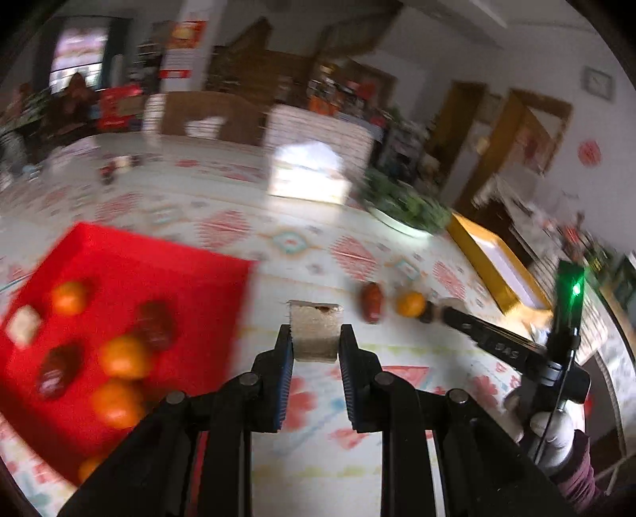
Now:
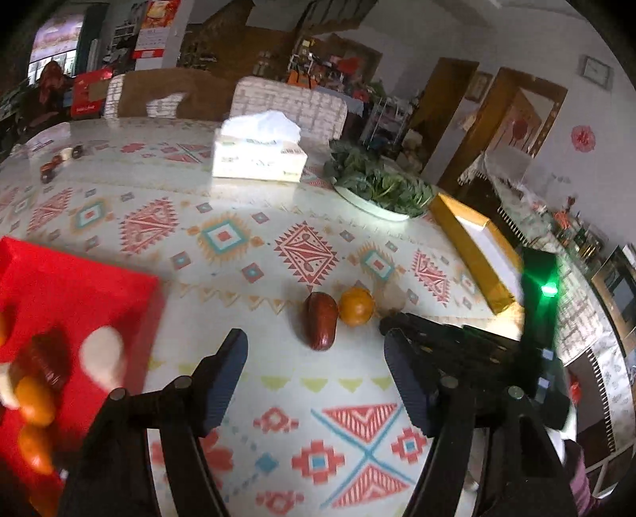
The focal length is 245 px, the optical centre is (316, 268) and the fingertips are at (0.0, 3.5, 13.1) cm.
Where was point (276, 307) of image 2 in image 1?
[337, 294]
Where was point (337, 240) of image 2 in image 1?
[375, 250]
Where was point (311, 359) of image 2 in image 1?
[367, 331]
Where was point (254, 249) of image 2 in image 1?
[314, 252]
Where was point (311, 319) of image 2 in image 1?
[368, 299]
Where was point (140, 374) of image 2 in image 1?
[241, 336]
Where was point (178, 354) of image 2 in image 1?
[270, 324]
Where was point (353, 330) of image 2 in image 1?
[394, 313]
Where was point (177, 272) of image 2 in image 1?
[258, 265]
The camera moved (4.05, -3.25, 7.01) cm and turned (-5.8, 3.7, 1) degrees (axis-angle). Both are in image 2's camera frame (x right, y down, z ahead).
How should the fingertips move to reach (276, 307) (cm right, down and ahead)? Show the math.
Match in image 1: (337, 294)
Lens distortion: small
With the camera's turn undone = (337, 294) rotated by (5.8, -3.7, -1) degrees = (321, 269)
Disparity in x = 321 − 276 = 45 px
Pixels from centre = 321 − 316 = 5 px
Depth = (focal length × move right − pixels from centre × move ahead) / disparity = (245 × 4.05 − 5 × 7.01) / 45 = (992.25 − 35.05) / 45 = 957.2 / 45 = 21.3 cm
Right of the camera ≈ -3.6 cm
Down from the camera ≈ 3.5 cm
Offset = (right, down, depth) − fingertips = (-3.6, 3.5, 21.3) − (0.0, 3.5, 13.1) = (-3.6, 0.0, 8.2) cm
Would the fingertips close on that exact spot? no
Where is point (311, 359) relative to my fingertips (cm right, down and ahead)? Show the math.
Match in image 1: (367, 331)
Lens distortion: small
With the camera's turn undone = (367, 331) rotated by (5.8, -3.7, -1) degrees = (351, 304)
Disparity in y = 304 − 359 = -55 px
Pixels from centre = 304 − 268 = 36 px
Depth = (focal length × move down − pixels from centre × move ahead) / disparity = (245 × (-3.25) − 36 × 7.01) / (-55) = (-796.25 − 252.36) / (-55) = -1048.61 / (-55) = 19.1 cm
Right of the camera ≈ -0.5 cm
Down from the camera ≈ 7.5 cm
Offset = (right, down, depth) − fingertips = (-0.5, 7.5, 19.1) − (0.0, 3.5, 13.1) = (-0.5, 4.0, 6.0) cm
Would the fingertips close on that exact spot? no
